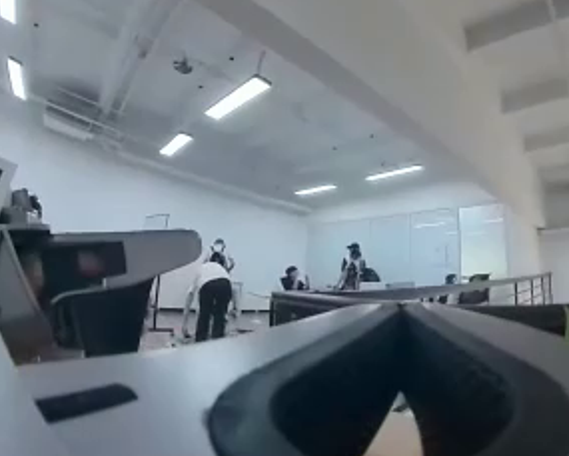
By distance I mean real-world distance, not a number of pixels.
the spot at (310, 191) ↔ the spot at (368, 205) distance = 1.2 metres
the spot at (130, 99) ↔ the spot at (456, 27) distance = 5.3 metres
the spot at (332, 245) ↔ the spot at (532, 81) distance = 4.6 metres
